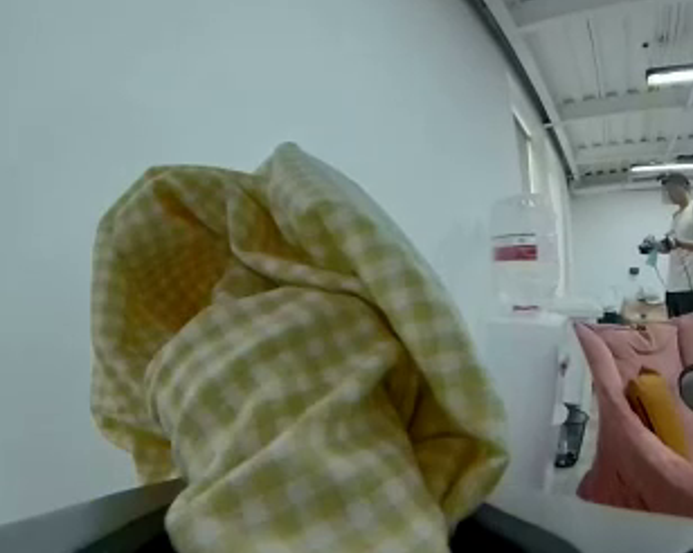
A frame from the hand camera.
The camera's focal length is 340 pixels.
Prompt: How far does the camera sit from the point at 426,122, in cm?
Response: 113.1

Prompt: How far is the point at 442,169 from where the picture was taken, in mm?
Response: 1206

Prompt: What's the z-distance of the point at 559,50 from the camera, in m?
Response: 2.294

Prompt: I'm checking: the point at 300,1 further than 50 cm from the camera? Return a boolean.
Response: true

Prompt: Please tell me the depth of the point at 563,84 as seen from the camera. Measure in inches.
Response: 109.8

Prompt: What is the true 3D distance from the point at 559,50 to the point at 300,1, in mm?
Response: 2691

